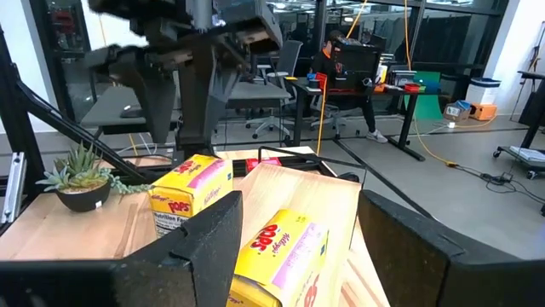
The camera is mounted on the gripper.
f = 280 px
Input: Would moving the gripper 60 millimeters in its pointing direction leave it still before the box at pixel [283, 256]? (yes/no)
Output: No
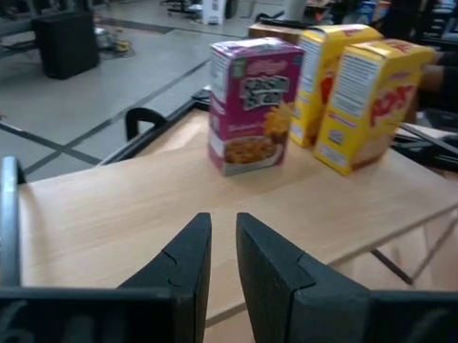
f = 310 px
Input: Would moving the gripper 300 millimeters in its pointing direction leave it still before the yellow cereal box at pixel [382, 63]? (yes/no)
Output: No
